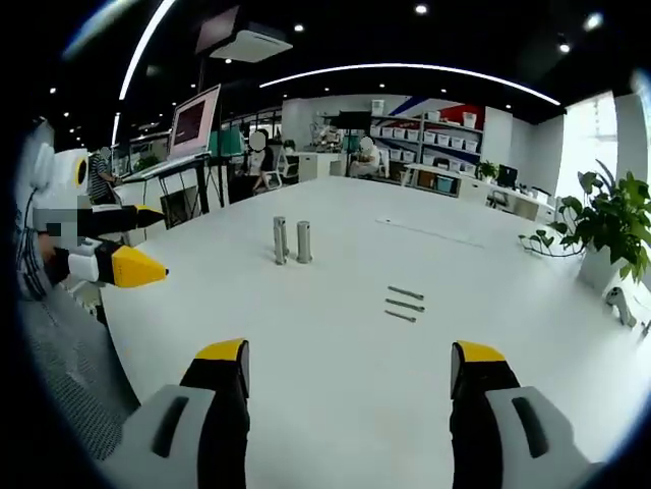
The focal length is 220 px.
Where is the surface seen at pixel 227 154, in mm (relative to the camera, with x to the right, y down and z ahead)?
(-960, -812, 1541)

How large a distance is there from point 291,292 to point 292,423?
17.1 centimetres

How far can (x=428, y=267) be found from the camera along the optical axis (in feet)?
1.149

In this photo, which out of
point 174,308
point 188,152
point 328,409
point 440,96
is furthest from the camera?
point 440,96

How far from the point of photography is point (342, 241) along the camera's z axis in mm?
420

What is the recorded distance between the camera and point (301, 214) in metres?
0.557

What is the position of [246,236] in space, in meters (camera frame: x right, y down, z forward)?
(-0.193, -0.025, 0.420)

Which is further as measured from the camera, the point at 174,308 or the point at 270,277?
the point at 270,277

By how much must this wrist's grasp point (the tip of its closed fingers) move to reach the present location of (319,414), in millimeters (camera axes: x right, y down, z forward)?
(-20, 71, 10)

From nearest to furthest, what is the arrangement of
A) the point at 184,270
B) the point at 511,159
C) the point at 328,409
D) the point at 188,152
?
the point at 328,409
the point at 184,270
the point at 188,152
the point at 511,159

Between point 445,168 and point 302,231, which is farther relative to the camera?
point 445,168

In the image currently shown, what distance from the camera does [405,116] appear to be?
443.5 centimetres

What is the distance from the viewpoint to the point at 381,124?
4.742m

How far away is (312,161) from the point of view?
3.306 metres

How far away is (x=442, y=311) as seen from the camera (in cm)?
25.2

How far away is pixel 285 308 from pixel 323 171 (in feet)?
11.652

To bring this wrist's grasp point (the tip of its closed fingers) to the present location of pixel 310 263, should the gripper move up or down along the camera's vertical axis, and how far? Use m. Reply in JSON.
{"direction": "up", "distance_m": 0.039}

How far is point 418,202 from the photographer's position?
780 millimetres

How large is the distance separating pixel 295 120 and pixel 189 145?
19.477ft

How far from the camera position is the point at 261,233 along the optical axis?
0.436 m

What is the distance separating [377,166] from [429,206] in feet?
12.071

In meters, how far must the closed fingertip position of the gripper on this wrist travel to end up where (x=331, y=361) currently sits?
0.077

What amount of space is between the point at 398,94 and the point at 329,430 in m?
6.131

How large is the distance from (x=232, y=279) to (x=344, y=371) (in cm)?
20.8

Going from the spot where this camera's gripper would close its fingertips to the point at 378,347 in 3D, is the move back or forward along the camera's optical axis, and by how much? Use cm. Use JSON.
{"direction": "forward", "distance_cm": 7.7}

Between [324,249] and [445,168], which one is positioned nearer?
[324,249]

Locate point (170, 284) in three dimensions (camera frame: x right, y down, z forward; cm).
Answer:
(-26.2, 5.5, 25.5)
